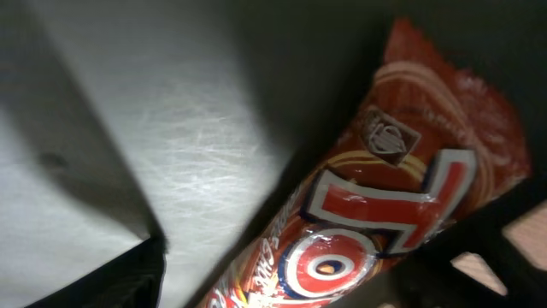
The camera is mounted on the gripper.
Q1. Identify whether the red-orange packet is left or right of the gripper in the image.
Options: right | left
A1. right

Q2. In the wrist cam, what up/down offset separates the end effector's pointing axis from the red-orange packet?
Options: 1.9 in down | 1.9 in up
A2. 1.9 in up

